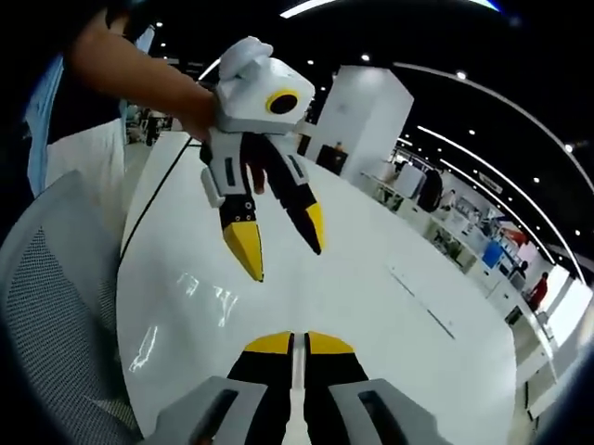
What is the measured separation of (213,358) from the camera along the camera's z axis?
0.180m

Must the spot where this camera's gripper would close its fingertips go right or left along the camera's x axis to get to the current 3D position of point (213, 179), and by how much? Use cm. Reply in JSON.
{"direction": "left", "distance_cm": 7.7}

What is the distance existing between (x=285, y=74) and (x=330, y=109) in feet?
9.893

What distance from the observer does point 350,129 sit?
91.14 inches

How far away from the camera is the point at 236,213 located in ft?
0.475

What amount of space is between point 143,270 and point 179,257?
0.069 meters

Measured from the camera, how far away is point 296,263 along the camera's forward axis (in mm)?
382

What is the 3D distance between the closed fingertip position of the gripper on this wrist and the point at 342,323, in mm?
196

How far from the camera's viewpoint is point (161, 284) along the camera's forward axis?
0.227 meters

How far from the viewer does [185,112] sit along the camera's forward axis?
15.2cm

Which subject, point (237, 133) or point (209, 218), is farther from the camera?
point (209, 218)

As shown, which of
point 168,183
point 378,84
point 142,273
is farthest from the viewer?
point 378,84

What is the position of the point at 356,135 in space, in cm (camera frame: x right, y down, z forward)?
(77.8, -132.3, 225.7)

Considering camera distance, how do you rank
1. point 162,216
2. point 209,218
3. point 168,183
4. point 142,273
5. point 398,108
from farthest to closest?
point 398,108
point 168,183
point 209,218
point 162,216
point 142,273

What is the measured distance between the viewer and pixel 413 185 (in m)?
2.064

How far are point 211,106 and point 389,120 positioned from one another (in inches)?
114.44

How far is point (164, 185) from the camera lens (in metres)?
0.439

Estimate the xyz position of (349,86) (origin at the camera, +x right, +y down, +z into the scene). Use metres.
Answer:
(0.764, -2.209, 2.201)

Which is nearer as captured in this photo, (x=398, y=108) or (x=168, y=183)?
(x=168, y=183)

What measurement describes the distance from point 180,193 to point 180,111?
0.339 m

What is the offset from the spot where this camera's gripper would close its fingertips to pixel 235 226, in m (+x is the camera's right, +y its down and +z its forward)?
(-0.058, -0.063, 0.014)

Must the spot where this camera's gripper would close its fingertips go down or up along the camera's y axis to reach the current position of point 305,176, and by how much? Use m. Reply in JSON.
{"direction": "up", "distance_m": 0.120}

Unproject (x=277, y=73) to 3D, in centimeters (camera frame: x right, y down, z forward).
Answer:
(-1.6, -12.6, 11.3)

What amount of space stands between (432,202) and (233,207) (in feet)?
8.395

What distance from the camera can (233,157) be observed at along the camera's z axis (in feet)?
0.493

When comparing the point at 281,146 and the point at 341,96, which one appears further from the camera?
the point at 341,96

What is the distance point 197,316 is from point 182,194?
1.150ft
